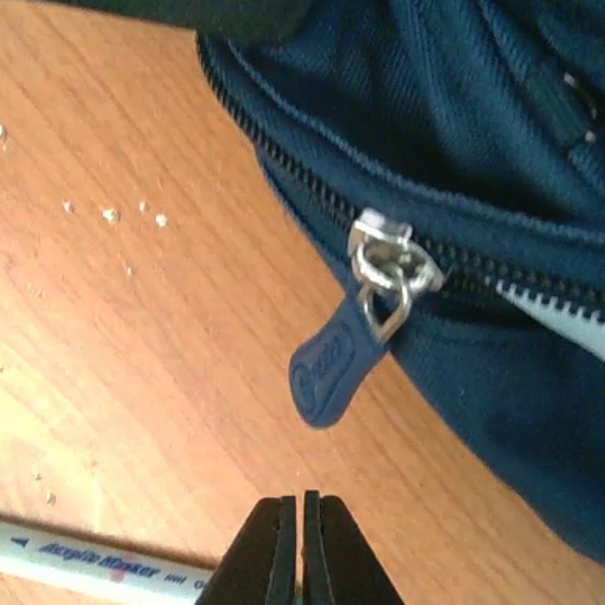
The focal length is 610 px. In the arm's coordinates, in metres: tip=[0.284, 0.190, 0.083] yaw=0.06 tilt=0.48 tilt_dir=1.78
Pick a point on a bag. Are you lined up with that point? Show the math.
Bag: pixel (524, 136)
Spot straight below the gripper: (297, 527)
Offset right in the picture ≈ 0.032 m
Offset up in the picture ≈ 0.058 m
Picture right, in the arm's axes = (cos(yaw), sin(yaw)) = (cos(0.06), sin(0.06)) = (0.998, 0.060)
Picture up, in the arm's axes = (-sin(yaw), cos(yaw)) = (-0.060, 0.998)
Move = offset right × picture right + offset up × picture up = 0.032 × (0.998, 0.060) + 0.058 × (-0.060, 0.998) = (0.028, 0.060) m
New position = tip + move = (0.284, 0.190) + (0.028, 0.060) = (0.312, 0.250) m
Distance to move = √(0.028² + 0.060²) = 0.066 m
Lined up (within 0.02 m)? 0.066 ≥ 0.02, so no
